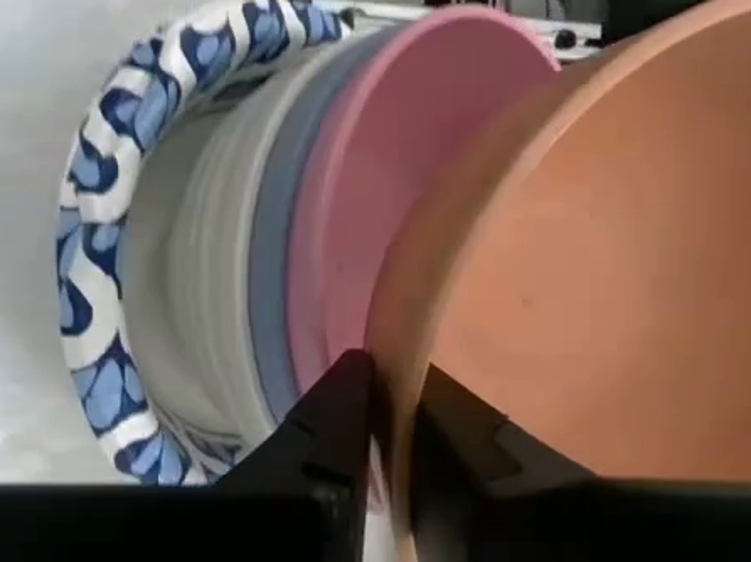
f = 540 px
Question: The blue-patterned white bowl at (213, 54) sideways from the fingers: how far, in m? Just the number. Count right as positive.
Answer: -0.041

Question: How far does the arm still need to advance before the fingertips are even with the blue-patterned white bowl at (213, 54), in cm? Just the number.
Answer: 6.2

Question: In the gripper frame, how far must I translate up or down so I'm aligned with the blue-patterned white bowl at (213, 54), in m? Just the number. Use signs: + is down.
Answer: -0.062

